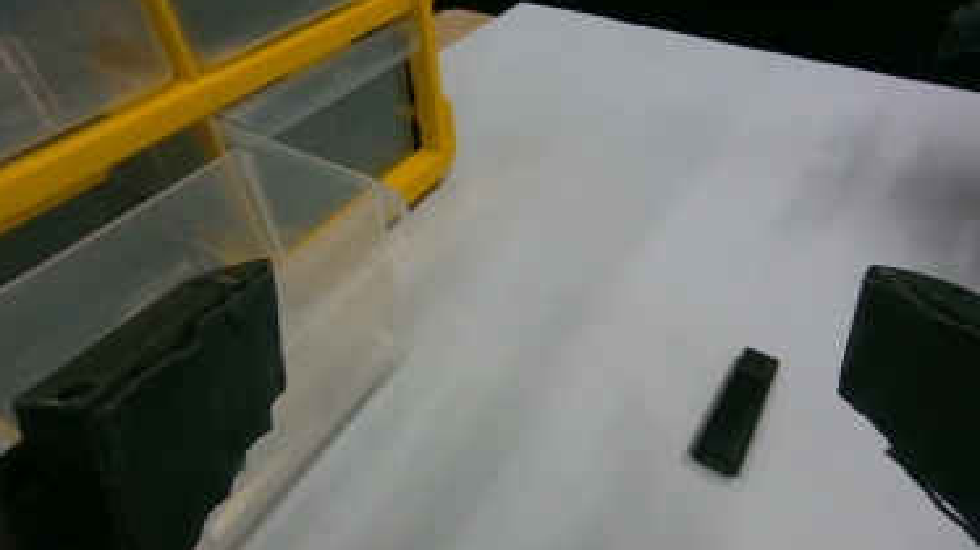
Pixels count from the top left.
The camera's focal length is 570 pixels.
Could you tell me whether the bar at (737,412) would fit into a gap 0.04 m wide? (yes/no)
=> yes
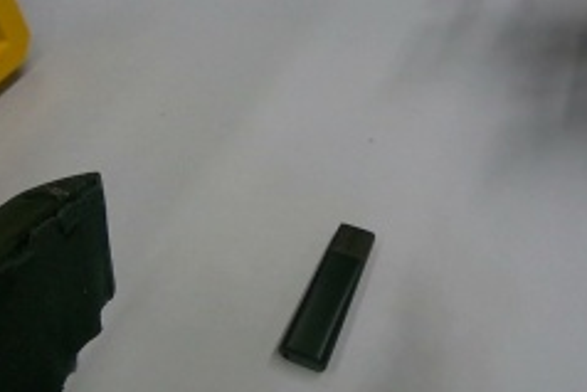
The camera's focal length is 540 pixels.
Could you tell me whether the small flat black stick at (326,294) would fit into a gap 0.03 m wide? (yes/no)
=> yes
